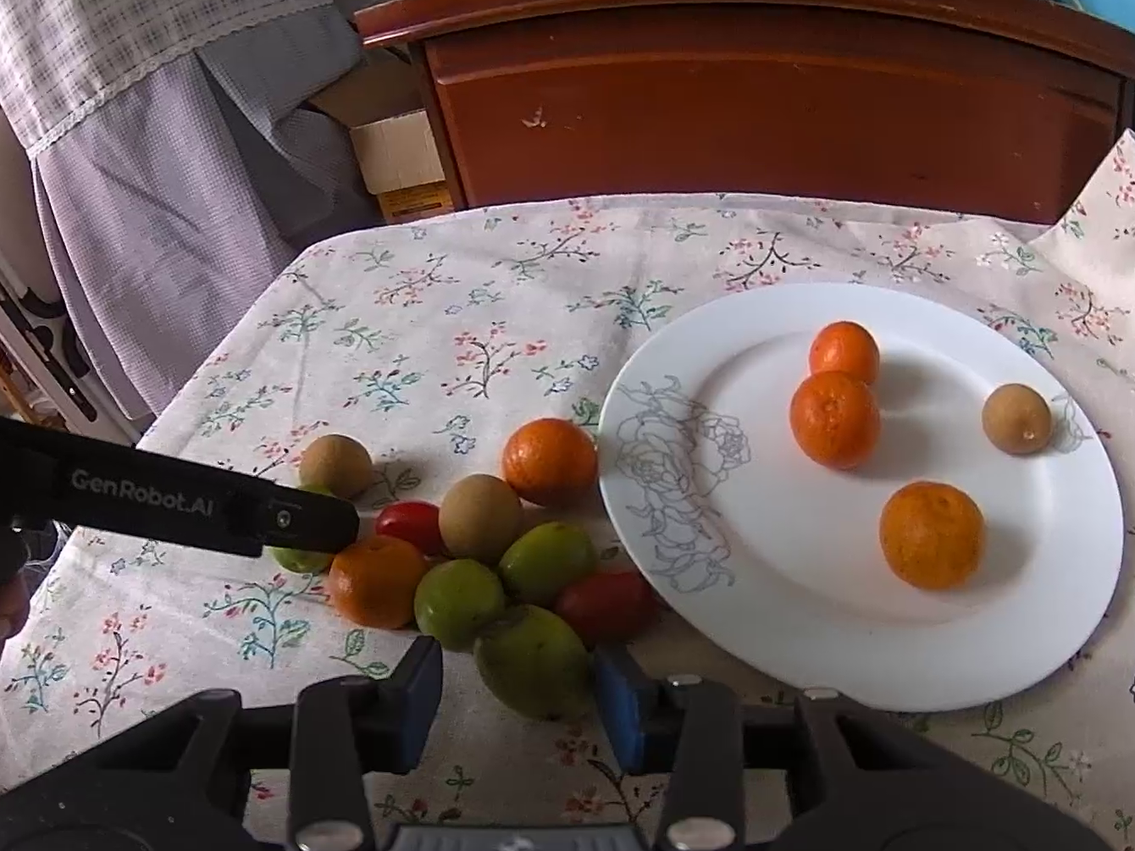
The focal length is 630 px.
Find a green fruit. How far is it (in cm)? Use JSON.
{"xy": [529, 654], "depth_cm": 15.5}
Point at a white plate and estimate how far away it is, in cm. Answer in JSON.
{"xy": [760, 544], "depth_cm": 19.4}
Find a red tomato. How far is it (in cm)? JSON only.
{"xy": [412, 521], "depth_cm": 21.9}
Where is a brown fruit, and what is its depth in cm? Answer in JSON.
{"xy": [1019, 422], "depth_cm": 17.6}
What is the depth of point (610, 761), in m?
0.163
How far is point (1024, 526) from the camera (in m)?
0.169
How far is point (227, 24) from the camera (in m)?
0.406
